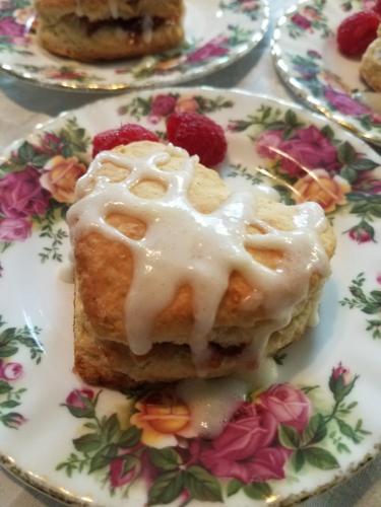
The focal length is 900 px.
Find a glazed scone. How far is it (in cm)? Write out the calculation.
Position in the image: (174, 319)
Edge pixels: (76, 261), (322, 283)
Size in the image = √((322 - 76)² + (283 - 261)²) = 247 px
Actual size ≈ 7.0 cm
Depth = focal length · actual size / size in the image = 900 · 7.0 / 247 = 25.5 cm
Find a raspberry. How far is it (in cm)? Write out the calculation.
Position in the image: (121, 137)
Edge pixels: (92, 143), (152, 132)
Size in the image = √((152 - 92)² + (143 - 132)²) = 61 px
Actual size ≈ 2.2 cm
Depth = focal length · actual size / size in the image = 900 · 2.2 / 61 = 32.5 cm
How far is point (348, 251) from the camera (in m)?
0.291
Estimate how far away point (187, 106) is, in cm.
34.4
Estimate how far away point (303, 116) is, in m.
0.334
